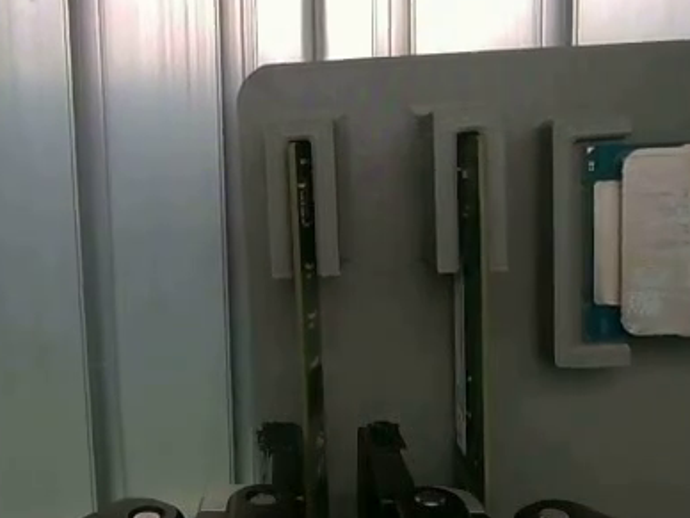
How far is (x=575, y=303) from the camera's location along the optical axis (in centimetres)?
16.6

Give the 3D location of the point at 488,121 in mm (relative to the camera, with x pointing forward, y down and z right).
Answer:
(147, -28, 29)

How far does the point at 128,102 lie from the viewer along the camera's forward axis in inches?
7.17

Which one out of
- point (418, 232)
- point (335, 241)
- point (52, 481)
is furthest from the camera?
point (52, 481)

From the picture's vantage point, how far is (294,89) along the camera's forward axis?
0.558 feet

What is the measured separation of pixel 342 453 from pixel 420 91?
92 mm

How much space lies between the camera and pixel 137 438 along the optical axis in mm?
194

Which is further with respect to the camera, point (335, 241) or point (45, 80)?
point (45, 80)

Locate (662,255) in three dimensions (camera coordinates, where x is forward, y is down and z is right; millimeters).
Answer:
(161, -1, 70)

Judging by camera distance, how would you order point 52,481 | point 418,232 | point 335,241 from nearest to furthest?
point 335,241 < point 418,232 < point 52,481

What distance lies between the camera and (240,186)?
7.27 inches

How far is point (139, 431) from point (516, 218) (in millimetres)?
117

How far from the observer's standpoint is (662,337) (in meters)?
0.176

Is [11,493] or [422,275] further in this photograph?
[11,493]

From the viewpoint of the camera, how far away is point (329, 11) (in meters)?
0.179

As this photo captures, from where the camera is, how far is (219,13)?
18.0 cm

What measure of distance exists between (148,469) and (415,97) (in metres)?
0.125

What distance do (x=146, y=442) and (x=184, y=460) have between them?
1.2cm

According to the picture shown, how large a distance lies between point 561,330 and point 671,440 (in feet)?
0.145

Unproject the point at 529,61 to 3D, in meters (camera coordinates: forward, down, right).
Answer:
(0.169, -0.047, 0.044)

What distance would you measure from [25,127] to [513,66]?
0.128 metres

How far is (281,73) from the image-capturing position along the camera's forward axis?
6.69 inches
